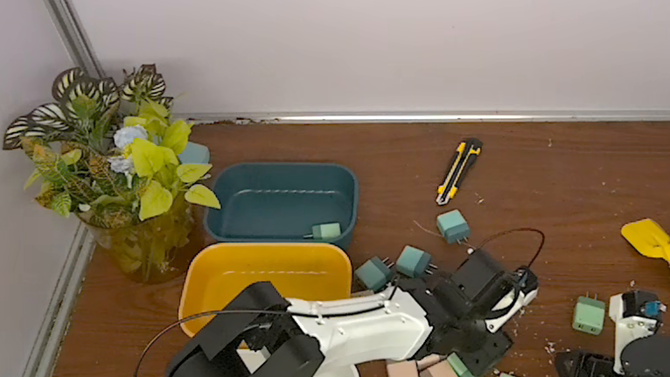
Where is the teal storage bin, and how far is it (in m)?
(248, 201), 1.100 m
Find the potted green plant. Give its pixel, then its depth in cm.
(109, 157), 87.0 cm
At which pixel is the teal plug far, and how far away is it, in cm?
(453, 226), 104.4 cm
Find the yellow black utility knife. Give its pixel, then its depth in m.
(467, 150), 1.159 m
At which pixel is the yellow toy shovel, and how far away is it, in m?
(642, 235), 1.048 m
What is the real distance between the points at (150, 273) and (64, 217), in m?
0.206
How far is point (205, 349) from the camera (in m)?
0.527
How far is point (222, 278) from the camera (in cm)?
100.0
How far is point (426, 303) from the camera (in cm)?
68.7
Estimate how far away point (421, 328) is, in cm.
64.6
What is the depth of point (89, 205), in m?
0.910
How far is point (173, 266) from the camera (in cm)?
101.8
